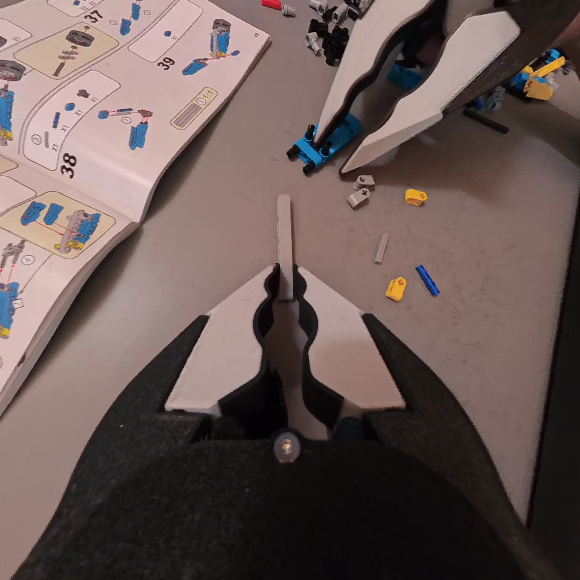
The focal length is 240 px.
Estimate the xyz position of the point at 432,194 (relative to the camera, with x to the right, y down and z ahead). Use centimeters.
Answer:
(11.5, -7.7, 19.7)

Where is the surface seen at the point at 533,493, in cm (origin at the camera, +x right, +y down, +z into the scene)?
(15.9, 13.3, 15.9)

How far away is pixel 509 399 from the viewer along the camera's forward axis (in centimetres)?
17.1

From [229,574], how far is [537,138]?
37.9 cm

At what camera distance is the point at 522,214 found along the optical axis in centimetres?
21.3

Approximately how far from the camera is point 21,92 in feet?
0.43

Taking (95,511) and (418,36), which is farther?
(418,36)

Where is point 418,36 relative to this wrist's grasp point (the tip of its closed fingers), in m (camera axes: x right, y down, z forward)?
(0.086, -0.155, 0.010)

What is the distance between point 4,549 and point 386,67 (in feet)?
1.19

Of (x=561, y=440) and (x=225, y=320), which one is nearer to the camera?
(x=225, y=320)

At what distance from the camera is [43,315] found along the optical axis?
0.365 feet

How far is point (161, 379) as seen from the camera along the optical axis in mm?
70

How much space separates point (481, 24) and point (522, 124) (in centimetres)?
18.2

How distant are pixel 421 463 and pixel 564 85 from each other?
442 mm

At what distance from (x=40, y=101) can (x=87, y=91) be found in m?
0.02

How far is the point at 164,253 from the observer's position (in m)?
0.14

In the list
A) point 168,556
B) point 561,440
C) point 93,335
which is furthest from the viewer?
point 561,440

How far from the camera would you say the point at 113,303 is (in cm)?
13.2

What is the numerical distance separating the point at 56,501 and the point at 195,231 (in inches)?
5.74

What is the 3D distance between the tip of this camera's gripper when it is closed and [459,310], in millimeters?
130

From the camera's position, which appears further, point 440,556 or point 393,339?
point 393,339

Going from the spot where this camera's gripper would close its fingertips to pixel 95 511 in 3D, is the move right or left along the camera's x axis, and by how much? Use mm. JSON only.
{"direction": "left", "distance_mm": 35}

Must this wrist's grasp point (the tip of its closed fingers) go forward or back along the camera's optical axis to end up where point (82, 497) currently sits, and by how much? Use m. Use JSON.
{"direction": "back", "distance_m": 0.105}

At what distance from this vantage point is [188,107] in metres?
0.16

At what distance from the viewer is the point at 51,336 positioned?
11.9cm

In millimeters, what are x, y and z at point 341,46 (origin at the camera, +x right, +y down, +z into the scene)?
(42, -201, 201)

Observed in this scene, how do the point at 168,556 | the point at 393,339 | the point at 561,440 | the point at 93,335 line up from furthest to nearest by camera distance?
the point at 561,440 > the point at 93,335 > the point at 393,339 > the point at 168,556
